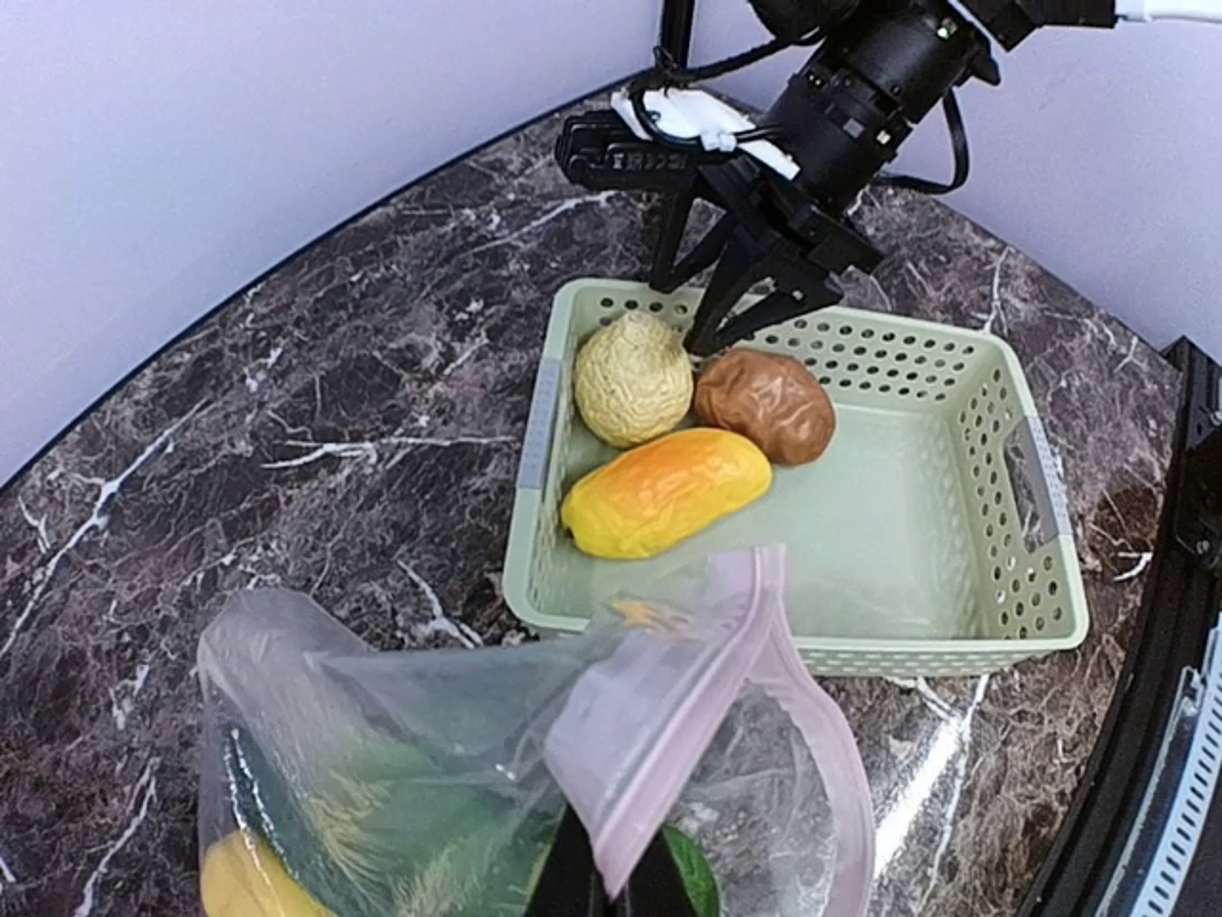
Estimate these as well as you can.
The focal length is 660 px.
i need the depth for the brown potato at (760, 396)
About 15 inches.
